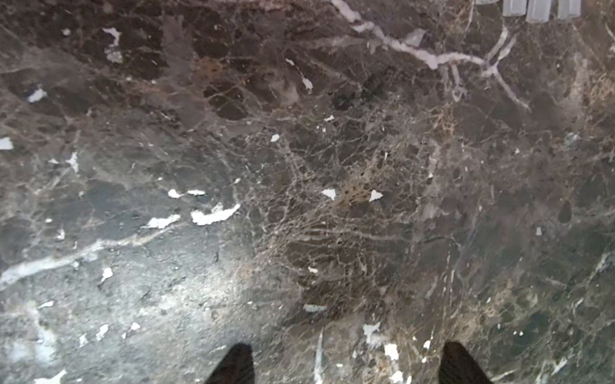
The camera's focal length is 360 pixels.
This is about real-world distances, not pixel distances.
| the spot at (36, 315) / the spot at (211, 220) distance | 7.4 cm. |
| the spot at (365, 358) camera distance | 23.1 cm. |
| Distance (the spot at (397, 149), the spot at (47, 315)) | 17.4 cm. |
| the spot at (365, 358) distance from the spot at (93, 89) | 19.7 cm. |
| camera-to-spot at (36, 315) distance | 16.3 cm. |
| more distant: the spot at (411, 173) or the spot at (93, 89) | The spot at (411, 173). |
